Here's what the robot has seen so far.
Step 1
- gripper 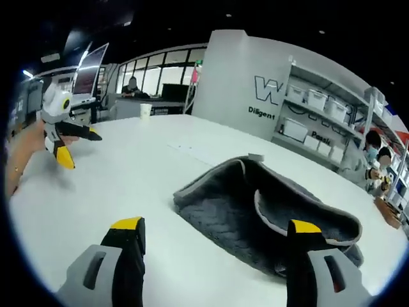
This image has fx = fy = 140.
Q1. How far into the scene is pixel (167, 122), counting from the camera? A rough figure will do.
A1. 69 centimeters

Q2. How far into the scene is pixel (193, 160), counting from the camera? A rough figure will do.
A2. 36 centimeters

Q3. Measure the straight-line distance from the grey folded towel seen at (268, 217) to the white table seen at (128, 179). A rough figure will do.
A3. 25 centimeters

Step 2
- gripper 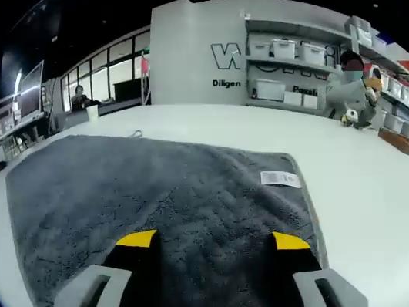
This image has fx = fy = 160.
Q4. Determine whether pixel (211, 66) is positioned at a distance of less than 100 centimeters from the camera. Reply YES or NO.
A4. NO

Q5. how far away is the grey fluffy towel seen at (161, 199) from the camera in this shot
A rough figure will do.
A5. 16 centimeters

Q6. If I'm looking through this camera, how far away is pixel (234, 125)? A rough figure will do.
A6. 47 centimeters

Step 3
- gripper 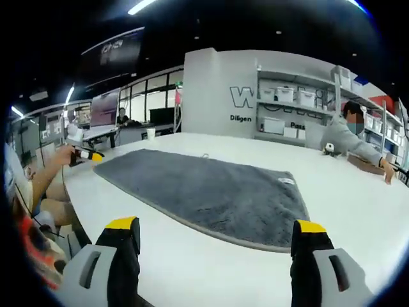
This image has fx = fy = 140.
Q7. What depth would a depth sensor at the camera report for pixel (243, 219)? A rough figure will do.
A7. 22 centimeters

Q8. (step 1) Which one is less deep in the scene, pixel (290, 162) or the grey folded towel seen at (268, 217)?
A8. The grey folded towel seen at (268, 217)

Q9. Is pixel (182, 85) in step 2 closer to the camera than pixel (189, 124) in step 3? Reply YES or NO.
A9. YES

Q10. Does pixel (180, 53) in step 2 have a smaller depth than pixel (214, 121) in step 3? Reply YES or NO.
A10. YES

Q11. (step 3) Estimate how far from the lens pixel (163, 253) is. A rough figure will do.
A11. 15 centimeters

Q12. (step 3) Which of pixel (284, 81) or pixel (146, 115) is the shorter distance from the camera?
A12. Pixel (284, 81)

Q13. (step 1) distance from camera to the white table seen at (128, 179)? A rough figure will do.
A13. 23 centimeters

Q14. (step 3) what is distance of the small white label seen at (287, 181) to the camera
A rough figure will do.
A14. 36 centimeters

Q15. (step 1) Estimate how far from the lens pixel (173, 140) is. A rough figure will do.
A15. 47 centimeters

